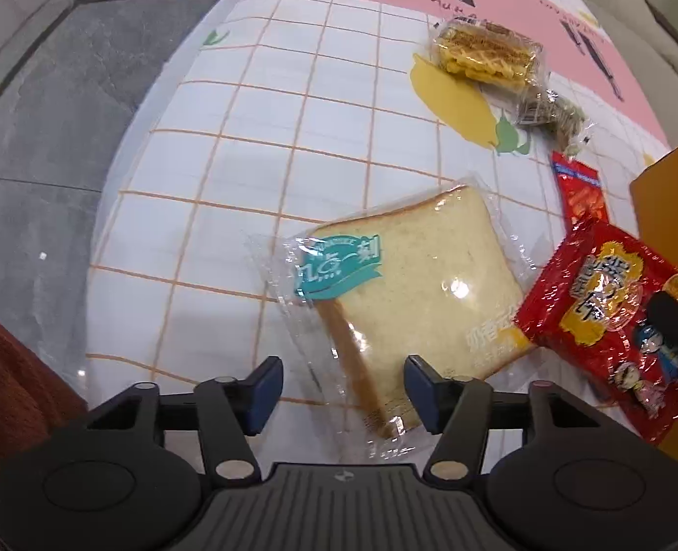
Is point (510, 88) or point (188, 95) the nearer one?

Between point (510, 88) and point (188, 95), the one that comes first in depth is point (188, 95).

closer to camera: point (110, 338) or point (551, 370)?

Out of point (110, 338) and point (551, 370), closest to the camera is point (110, 338).

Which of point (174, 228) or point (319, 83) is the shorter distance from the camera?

Of point (174, 228) and point (319, 83), nearest the camera position is point (174, 228).

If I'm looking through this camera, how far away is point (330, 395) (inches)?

Looking through the camera, point (330, 395) is about 7.1 in away.

